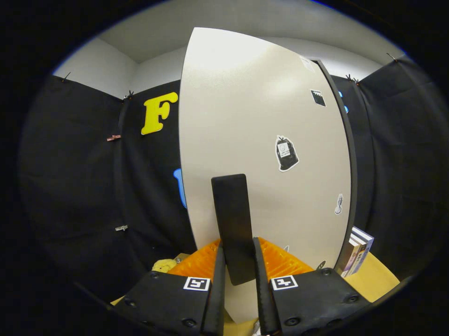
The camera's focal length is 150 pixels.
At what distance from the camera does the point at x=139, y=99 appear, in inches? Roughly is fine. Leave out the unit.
38
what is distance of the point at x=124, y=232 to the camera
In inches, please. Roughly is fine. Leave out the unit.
31
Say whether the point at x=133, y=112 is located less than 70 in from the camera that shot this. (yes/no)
yes
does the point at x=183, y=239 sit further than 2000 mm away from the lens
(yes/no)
no
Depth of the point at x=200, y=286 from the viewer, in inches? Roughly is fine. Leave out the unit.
2
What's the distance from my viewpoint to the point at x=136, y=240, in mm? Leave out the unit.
804
